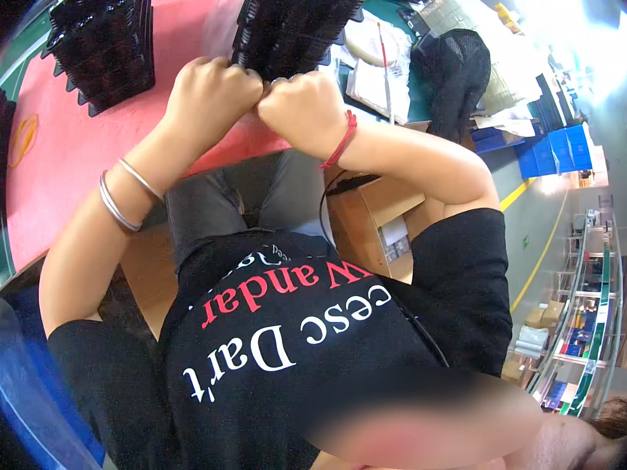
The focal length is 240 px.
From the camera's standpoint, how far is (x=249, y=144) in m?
0.248

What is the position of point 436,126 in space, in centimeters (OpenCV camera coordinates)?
(22.1, -19.6, 36.1)

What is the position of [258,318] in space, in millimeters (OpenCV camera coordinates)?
(-48, 73, 197)

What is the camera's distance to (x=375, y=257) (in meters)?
0.912

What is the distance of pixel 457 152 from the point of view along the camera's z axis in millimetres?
230

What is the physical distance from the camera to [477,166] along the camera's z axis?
0.236m

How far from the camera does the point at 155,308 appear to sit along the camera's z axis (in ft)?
0.785

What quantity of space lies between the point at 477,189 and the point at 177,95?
1.068 feet

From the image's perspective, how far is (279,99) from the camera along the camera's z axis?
6.96 inches

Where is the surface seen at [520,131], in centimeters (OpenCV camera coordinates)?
(69.4, -34.8, 52.4)

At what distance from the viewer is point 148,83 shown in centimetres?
19.5

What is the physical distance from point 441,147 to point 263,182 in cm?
48.5

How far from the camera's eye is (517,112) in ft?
1.665

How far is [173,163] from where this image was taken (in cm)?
16.2
